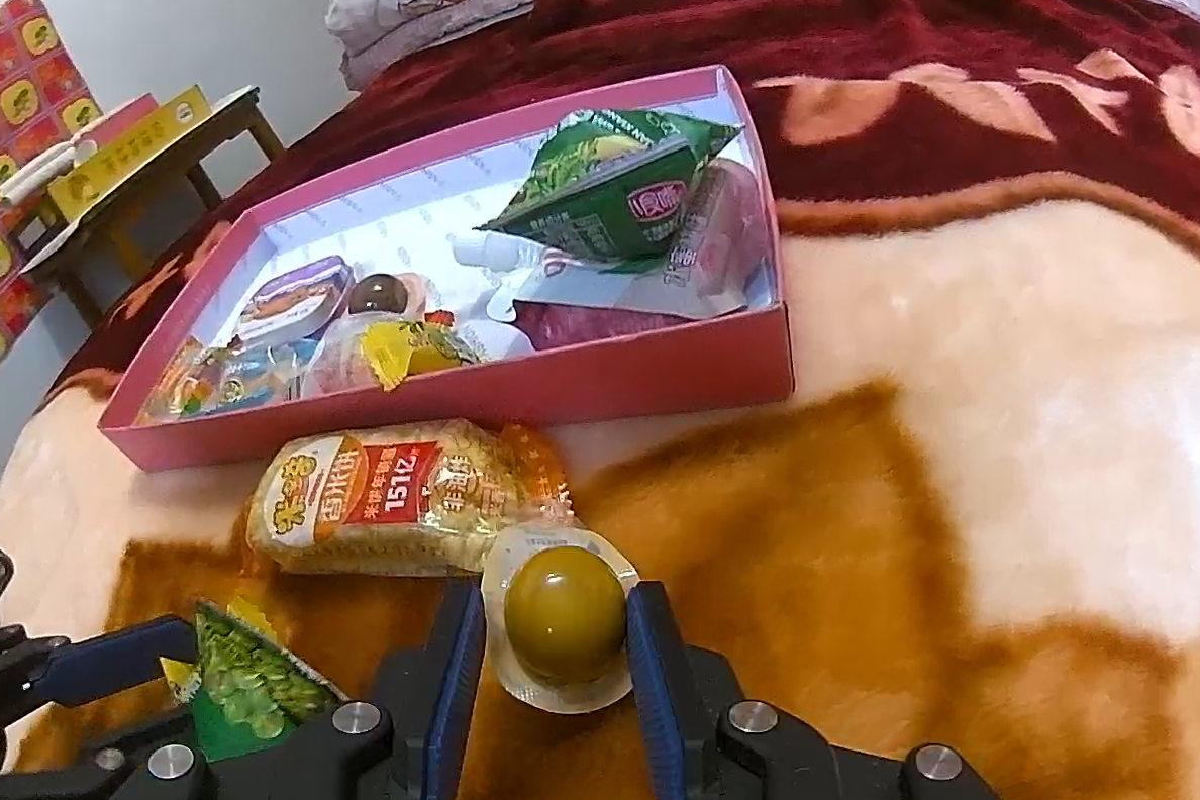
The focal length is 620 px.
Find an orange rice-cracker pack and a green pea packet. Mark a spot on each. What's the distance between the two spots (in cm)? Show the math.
Orange rice-cracker pack: pixel (397, 508), depth ≈ 15.1 cm
Green pea packet: pixel (251, 675), depth ≈ 11.8 cm
Gap in the image plane ≈ 4.4 cm
Depth gap = 15.1 - 11.8 = 3.3 cm
Straight-line distance = sqrt(gap in the image plane^2 + depth gap^2) = sqrt(4.4^2 + 3.3^2) = 5.5 cm
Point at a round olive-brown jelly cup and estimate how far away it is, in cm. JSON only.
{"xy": [562, 615], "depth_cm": 11.8}
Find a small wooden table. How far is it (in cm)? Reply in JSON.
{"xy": [153, 166], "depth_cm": 99.6}
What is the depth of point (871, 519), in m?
0.128
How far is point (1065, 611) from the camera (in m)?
0.096
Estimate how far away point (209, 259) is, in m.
0.295
